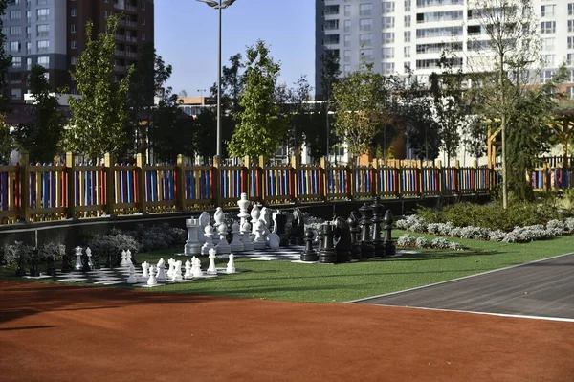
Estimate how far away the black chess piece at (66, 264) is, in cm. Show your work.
Opposite edges: (67, 253), (65, 272)
Actual size ≈ 36.7 cm
Size in the image = √((67 − 65)² + (272 − 253)²) = 19 px
Focal length ≈ 910 px
Distance = focal length × actual size / size in the image = 910 × 36.7 / 19 = 1757.7 cm
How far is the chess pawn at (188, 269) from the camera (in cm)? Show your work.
Opposite edges: (188, 259), (188, 278)
Actual size ≈ 34.4 cm
Size in the image = 278 − 259 = 19 px
Distance = focal length × actual size / size in the image = 910 × 34.4 / 19 = 1647.6 cm
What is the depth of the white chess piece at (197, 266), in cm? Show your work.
Opposite edges: (193, 256), (198, 277)
Actual size ≈ 39.2 cm
Size in the image = √((198 − 193)² + (277 − 256)²) = 22 px
Distance = focal length × actual size / size in the image = 910 × 39.2 / 22 = 1621.5 cm
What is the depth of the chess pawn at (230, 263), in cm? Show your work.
Opposite edges: (230, 253), (230, 273)
Actual size ≈ 39.1 cm
Size in the image = 273 − 253 = 20 px
Distance = focal length × actual size / size in the image = 910 × 39.1 / 20 = 1779.0 cm
